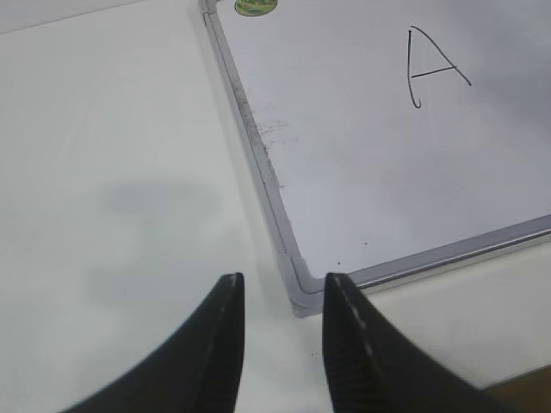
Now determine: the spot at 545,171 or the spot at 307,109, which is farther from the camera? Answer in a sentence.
The spot at 307,109 sits farther back.
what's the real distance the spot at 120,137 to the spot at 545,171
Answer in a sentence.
It comes to 400 millimetres.
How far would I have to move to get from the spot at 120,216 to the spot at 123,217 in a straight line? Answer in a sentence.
It's about 4 millimetres.
